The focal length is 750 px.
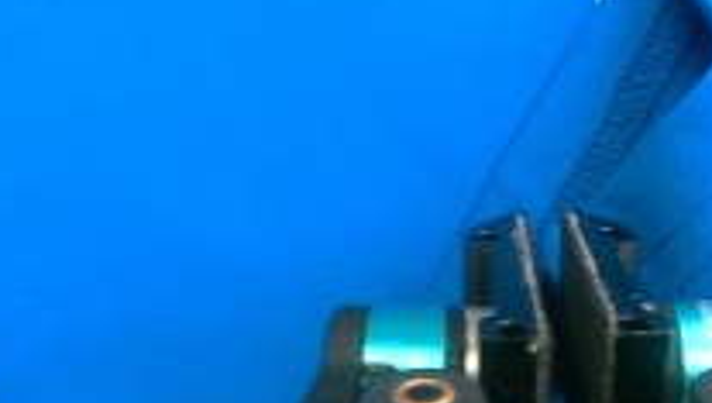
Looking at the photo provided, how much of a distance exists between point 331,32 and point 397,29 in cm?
1.4

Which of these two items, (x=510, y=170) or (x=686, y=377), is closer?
(x=686, y=377)

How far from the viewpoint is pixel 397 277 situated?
150 millimetres

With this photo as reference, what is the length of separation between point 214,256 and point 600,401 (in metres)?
0.089

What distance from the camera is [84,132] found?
0.158 metres

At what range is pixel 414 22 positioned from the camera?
162 mm

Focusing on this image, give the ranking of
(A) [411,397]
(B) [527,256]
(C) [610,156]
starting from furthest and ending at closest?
(C) [610,156] → (B) [527,256] → (A) [411,397]

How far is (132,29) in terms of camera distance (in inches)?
6.44

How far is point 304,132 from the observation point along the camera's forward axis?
157 mm

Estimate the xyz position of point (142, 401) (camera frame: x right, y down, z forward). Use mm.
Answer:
(-40, 38, 145)

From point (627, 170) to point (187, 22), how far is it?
0.308ft

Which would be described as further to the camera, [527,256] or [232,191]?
[232,191]

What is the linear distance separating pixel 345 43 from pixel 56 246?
6.9 centimetres

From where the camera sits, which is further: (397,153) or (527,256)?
(397,153)

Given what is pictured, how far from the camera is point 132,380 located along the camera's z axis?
146 millimetres

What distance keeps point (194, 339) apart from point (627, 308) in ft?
0.301

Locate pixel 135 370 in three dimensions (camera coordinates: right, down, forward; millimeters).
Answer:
(-41, 32, 146)

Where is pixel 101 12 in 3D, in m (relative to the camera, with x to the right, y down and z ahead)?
(-0.050, -0.038, 0.165)

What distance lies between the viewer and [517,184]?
152mm

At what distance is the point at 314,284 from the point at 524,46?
0.066m

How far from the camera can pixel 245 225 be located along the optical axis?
0.501 ft

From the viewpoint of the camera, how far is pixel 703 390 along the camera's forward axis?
67 mm

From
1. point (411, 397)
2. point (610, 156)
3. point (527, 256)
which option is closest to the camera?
point (411, 397)
